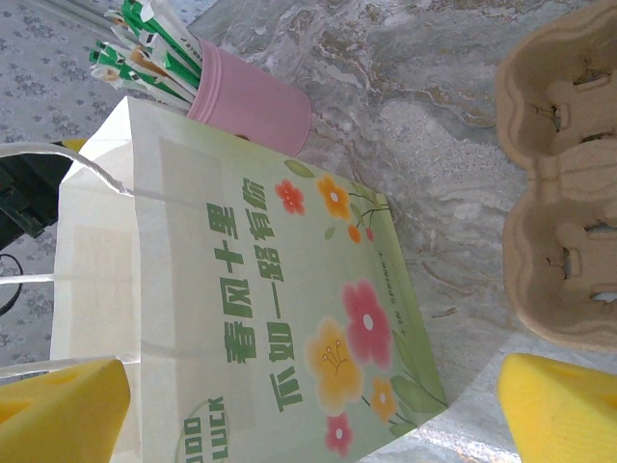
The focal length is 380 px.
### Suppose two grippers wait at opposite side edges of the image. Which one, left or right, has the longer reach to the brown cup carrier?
Left

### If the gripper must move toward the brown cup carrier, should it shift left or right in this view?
Right

